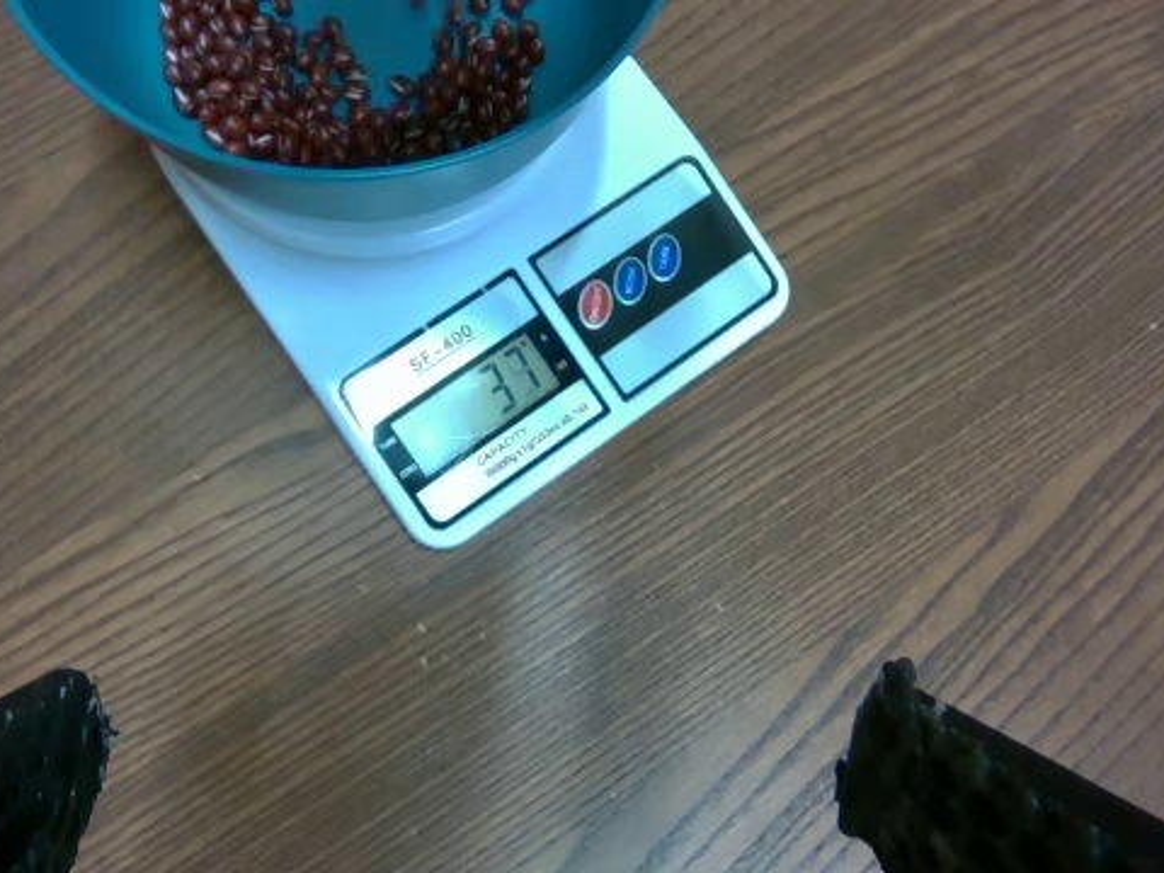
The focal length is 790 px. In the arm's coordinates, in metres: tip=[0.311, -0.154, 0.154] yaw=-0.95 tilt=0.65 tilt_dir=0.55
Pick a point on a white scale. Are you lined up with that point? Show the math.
White scale: pixel (495, 323)
Going straight down, the gripper lands at: (458, 639)
Error right in the picture ~ 0.010 m
Error up in the picture ~ 0.098 m
Picture right, in the arm's axes = (cos(yaw), sin(yaw)) = (cos(-0.95), sin(-0.95)) = (0.582, -0.813)
Picture up, in the arm's axes = (-sin(yaw), cos(yaw)) = (0.813, 0.582)
Move = error right * picture right + error up * picture up = 0.010 * (0.582, -0.813) + 0.098 * (0.813, 0.582) = (0.085, 0.049) m
Goal = tip + move = (0.311, -0.154) + (0.085, 0.049) = (0.396, -0.105) m
Distance to move = sqrt(0.085**2 + 0.049**2) = 0.098 m
Lined up (within 0.02 m)? 0.098 >= 0.02, so no
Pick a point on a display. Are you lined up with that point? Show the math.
Display: pixel (500, 386)
Going straight down, the gripper lands at: (458, 639)
Error right in the picture ~ 0.011 m
Error up in the picture ~ 0.078 m
Picture right, in the arm's axes = (cos(yaw), sin(yaw)) = (cos(-0.95), sin(-0.95)) = (0.582, -0.813)
Picture up, in the arm's axes = (-sin(yaw), cos(yaw)) = (0.813, 0.582)
Move = error right * picture right + error up * picture up = 0.011 * (0.582, -0.813) + 0.078 * (0.813, 0.582) = (0.070, 0.036) m
Goal = tip + move = (0.311, -0.154) + (0.070, 0.036) = (0.381, -0.118) m
Distance to move = sqrt(0.070**2 + 0.036**2) = 0.079 m
Lined up (within 0.02 m)? 0.079 >= 0.02, so no
